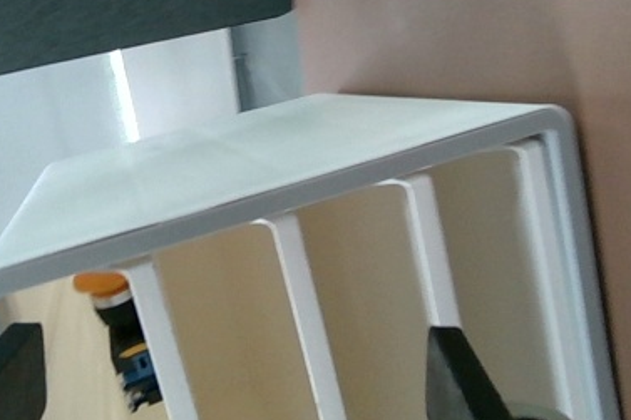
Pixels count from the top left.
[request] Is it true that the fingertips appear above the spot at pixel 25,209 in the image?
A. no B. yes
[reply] A.
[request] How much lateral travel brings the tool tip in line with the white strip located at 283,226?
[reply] right: 1.3 centimeters
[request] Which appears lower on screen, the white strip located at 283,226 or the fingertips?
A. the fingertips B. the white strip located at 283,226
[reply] A.
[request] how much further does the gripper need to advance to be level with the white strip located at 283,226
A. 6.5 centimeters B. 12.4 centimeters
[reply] B.
